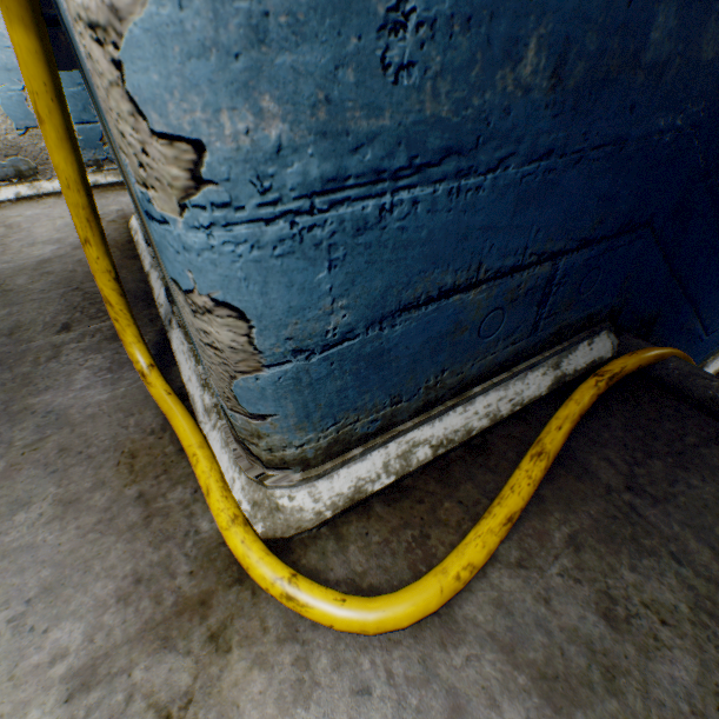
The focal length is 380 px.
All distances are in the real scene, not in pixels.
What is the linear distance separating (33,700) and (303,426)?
2.96 ft

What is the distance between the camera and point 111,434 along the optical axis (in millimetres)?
1521

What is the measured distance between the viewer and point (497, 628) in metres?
0.98

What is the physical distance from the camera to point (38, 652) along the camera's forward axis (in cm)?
97

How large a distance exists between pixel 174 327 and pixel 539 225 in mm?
1701

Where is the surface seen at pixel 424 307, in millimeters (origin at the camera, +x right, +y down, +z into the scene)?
(175, -141, 1025)

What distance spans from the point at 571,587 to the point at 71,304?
2886mm

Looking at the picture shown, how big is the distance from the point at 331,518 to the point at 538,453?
0.72m

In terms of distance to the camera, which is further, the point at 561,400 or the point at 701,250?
the point at 701,250

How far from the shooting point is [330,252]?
779 mm

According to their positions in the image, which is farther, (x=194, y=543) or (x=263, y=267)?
(x=194, y=543)

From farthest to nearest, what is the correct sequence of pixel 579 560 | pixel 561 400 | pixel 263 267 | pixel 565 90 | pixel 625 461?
1. pixel 561 400
2. pixel 625 461
3. pixel 579 560
4. pixel 565 90
5. pixel 263 267

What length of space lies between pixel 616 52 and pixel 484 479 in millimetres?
1224

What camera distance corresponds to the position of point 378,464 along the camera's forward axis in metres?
1.26

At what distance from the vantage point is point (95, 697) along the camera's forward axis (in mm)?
896

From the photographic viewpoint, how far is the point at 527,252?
3.71 ft

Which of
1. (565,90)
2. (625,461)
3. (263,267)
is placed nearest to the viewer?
(263,267)

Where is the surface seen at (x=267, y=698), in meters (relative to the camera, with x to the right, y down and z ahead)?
(-0.22, 0.80, 0.89)

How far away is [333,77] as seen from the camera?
607mm

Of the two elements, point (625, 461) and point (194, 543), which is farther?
point (625, 461)

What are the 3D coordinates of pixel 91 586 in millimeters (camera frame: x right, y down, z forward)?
(-778, 659, 1085)

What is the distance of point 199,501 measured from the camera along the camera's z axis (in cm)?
128

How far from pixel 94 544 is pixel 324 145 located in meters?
1.34
